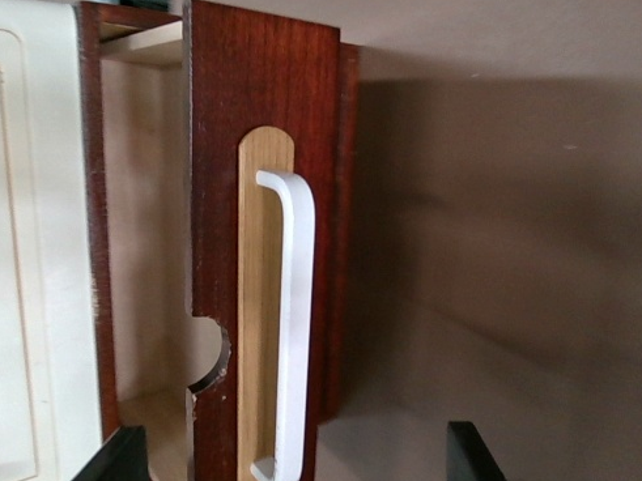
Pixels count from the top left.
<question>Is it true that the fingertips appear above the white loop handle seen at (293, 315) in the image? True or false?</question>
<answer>false</answer>
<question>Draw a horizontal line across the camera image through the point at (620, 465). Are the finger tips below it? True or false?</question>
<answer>false</answer>
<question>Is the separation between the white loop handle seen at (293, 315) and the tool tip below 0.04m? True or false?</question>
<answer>false</answer>
